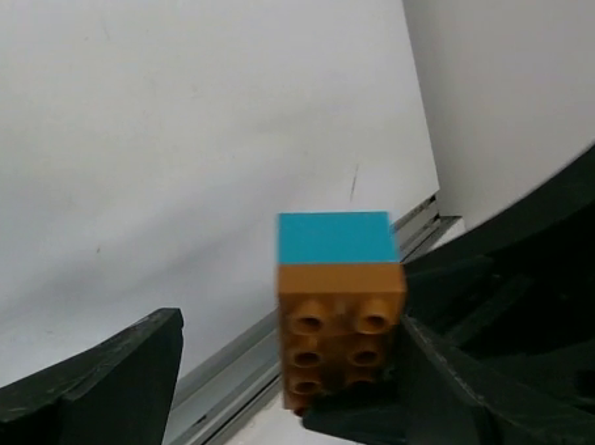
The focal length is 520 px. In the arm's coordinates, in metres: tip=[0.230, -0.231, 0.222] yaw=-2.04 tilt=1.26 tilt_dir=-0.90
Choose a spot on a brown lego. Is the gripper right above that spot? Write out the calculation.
Brown lego: pixel (338, 308)
Where the gripper would land: (284, 323)
Error right in the picture ≈ -0.007 m, ignoring height (the point only appears right of the landing spot because of the viewpoint)
Error up in the picture ≈ 0.003 m
Picture right, in the arm's axes = (cos(yaw), sin(yaw)) = (cos(-2.04), sin(-2.04)) = (-0.452, -0.892)
Picture up, in the arm's axes = (-sin(yaw), cos(yaw)) = (0.892, -0.452)
Move = error right × picture right + error up × picture up = -0.007 × (-0.452, -0.892) + 0.003 × (0.892, -0.452) = (0.006, 0.005) m
Target = tip + move = (0.230, -0.231) + (0.006, 0.005) = (0.236, -0.226) m
Length of the move = √(0.006² + 0.005²) = 0.008 m
Lined up (within 0.02 m)? 0.008 < 0.02, so yes
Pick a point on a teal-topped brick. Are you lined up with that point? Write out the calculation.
Teal-topped brick: pixel (345, 236)
Where the gripper would land: (284, 323)
Error right in the picture ≈ -0.002 m
Error up in the picture ≈ 0.022 m
Picture right, in the arm's axes = (cos(yaw), sin(yaw)) = (cos(-2.04), sin(-2.04)) = (-0.452, -0.892)
Picture up, in the arm's axes = (-sin(yaw), cos(yaw)) = (0.892, -0.452)
Move = error right × picture right + error up × picture up = -0.002 × (-0.452, -0.892) + 0.022 × (0.892, -0.452) = (0.021, -0.008) m
Target = tip + move = (0.230, -0.231) + (0.021, -0.008) = (0.251, -0.239) m
Length of the move = √(0.021² + (-0.008)²) = 0.022 m
Lined up (within 0.02 m)? 0.022 ≥ 0.02, so no
